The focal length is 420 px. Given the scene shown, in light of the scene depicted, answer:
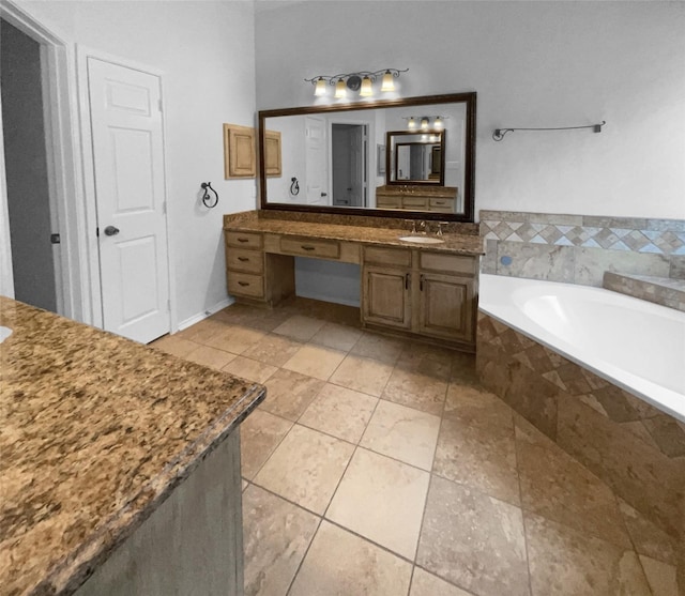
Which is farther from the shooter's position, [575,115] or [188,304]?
[188,304]

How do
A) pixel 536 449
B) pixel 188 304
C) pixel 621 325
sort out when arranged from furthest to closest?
pixel 188 304 → pixel 621 325 → pixel 536 449

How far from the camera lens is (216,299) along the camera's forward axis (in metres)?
3.94

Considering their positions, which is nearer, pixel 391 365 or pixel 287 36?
pixel 391 365

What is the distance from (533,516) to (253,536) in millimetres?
1078

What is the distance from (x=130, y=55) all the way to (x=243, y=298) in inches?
82.4

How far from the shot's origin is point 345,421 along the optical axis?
2270mm

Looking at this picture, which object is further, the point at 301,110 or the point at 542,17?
the point at 301,110

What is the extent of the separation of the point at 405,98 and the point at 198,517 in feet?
11.4

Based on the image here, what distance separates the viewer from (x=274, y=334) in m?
3.42

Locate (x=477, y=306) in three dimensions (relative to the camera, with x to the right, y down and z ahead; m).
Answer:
(0.91, 0.06, 2.84)

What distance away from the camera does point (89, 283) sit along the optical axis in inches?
108

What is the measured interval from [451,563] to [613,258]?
96.5 inches

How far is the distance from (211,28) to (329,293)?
2.50 metres

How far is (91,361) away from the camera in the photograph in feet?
3.14

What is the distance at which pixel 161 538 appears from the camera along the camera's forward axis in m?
0.66

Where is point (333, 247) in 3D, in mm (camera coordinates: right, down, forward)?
(-74, -409, 3430)

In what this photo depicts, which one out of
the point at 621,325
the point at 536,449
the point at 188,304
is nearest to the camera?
the point at 536,449

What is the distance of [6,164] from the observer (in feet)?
9.71

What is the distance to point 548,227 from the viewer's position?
3.13 meters

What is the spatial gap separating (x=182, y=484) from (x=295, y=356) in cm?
234

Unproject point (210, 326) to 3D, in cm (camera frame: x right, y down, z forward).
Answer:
(-112, 24, 357)

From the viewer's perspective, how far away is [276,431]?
2.16m
